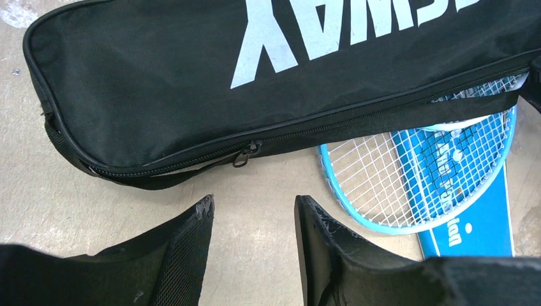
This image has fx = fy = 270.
Need to know if the spot at pixel (368, 186) is further from the camera than the spot at pixel (371, 63).
Yes.
Need to know if the spot at pixel (363, 38) is further from the camera than the spot at pixel (210, 102).
Yes.
Give the depth of the spot at pixel (6, 192) relative to the camera. Report lengths in cm.
15.3 cm.
please estimate depth for the spot at pixel (117, 30)
Report lengths in cm.
15.8 cm.
